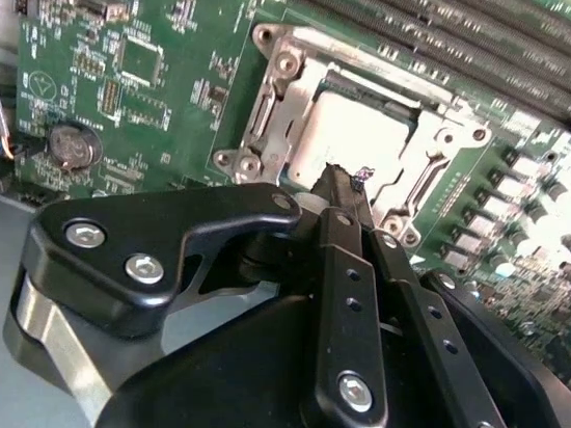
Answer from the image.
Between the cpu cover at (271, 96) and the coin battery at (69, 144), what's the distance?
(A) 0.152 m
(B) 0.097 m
(B) 0.097 m
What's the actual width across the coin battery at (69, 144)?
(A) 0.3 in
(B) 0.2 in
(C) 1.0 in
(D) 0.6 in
(C) 1.0 in
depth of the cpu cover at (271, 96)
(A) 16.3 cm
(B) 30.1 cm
(A) 16.3 cm
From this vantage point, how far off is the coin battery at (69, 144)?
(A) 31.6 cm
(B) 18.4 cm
(B) 18.4 cm
